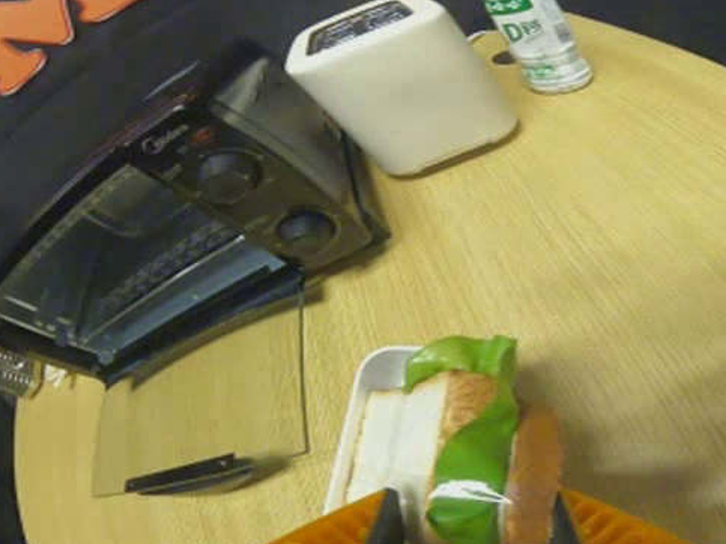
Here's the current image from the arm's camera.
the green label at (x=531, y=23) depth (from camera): 33.9cm
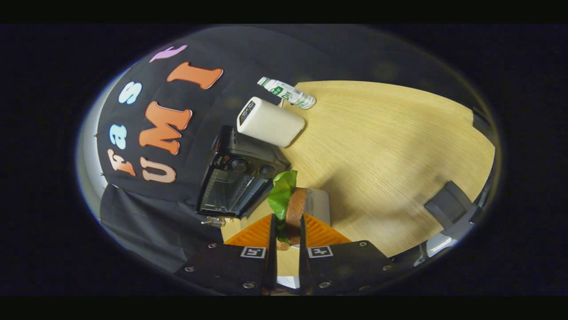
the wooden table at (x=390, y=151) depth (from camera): 18.6cm
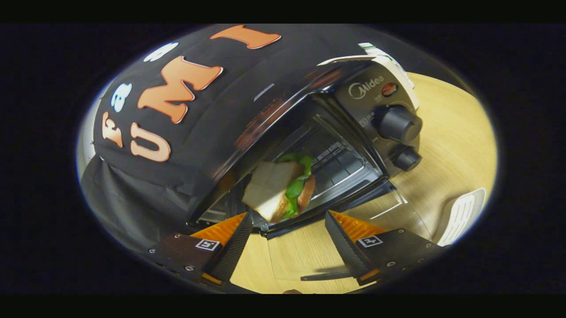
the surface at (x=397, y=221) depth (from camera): 13.1cm
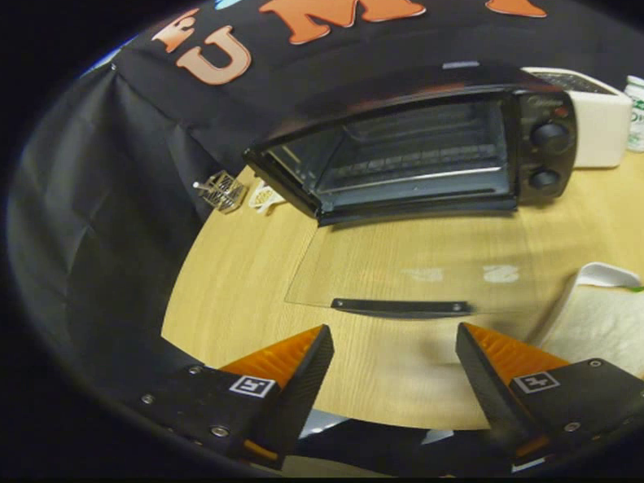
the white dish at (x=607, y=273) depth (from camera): 14.3cm
